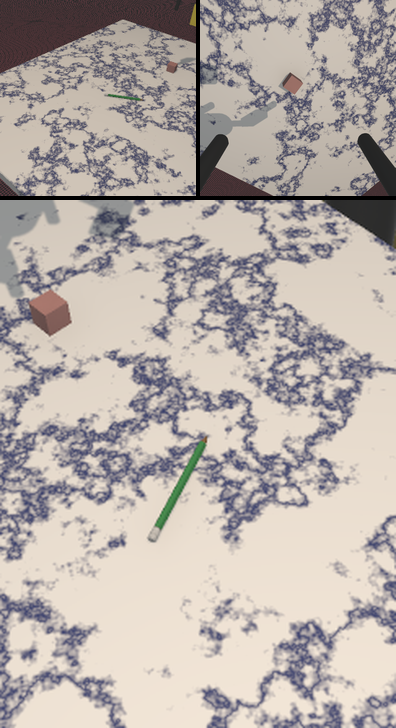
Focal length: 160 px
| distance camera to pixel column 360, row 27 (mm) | 314 |
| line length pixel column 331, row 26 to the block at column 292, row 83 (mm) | 131 |
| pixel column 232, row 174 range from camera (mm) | 394 |
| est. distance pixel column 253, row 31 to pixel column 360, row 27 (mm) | 203 |
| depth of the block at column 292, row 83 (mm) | 306 |
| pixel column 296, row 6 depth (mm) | 284 |
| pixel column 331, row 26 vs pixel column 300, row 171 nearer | pixel column 331, row 26 |
